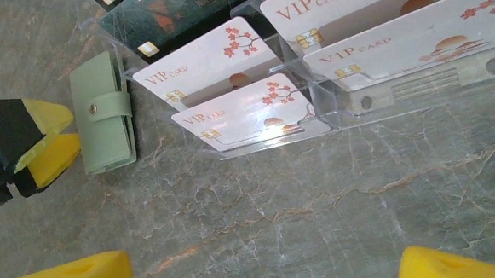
1. Would a depth camera at this viewpoint give the wallet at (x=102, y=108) a lesser depth reading than the pale card at (x=229, y=57)?
No.
2. Would an on-camera flash light the wallet more strongly than the pale card at (x=229, y=57)?
No.
3. After swapping the positions of the pale card at (x=229, y=57) and the wallet in an editor, which side of the pale card at (x=229, y=57) is the wallet on, right or left?
Right.
4. During a left-to-right gripper sweep in the camera's view, is the wallet reached after or before the gripper's present spot?
Before.
5. Sweeping your gaze up the frame from its lower edge, which would you notice first, the wallet or the pale card at (x=229, y=57)?
The wallet.
